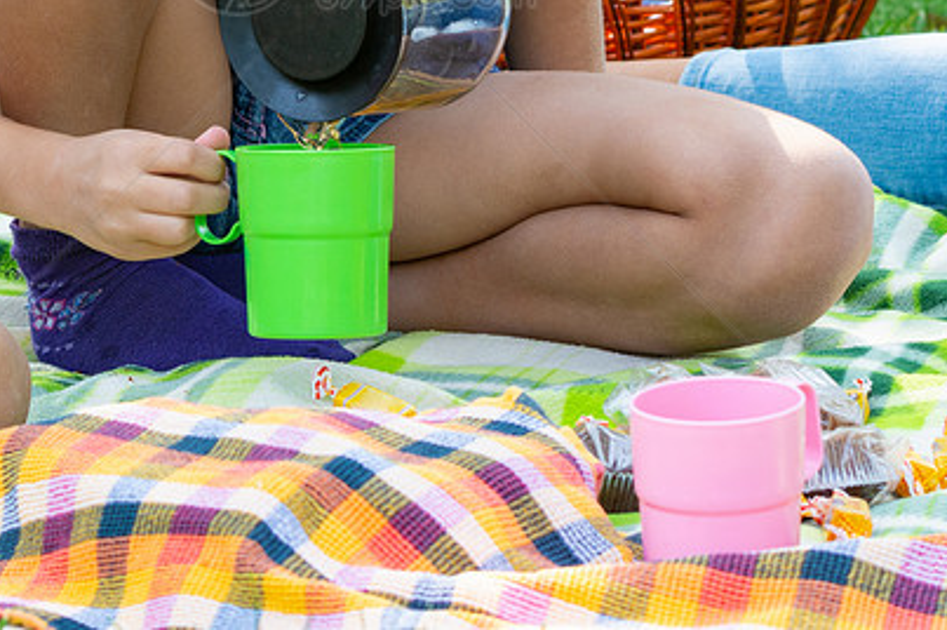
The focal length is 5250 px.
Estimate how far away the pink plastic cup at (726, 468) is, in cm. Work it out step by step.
Endpoints: (631, 463), (822, 463)
Real size ≈ 8.9 cm
Apparent size = 822 - 631 = 191 px
Distance = focal length · real size / apparent size = 5250 · 8.9 / 191 = 244.6 cm
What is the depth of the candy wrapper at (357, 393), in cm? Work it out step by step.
Endpoints: (315, 373), (415, 414)
Real size ≈ 5.6 cm
Apparent size = √((415 - 315)² + (414 - 373)²) = 108 px
Distance = focal length · real size / apparent size = 5250 · 5.6 / 108 = 272.2 cm
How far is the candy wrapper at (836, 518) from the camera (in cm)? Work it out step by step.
Endpoints: (800, 516), (870, 514)
Real size ≈ 3.4 cm
Apparent size = √((870 - 800)² + (516 - 514)²) = 70 px
Distance = focal length · real size / apparent size = 5250 · 3.4 / 70 = 255.0 cm
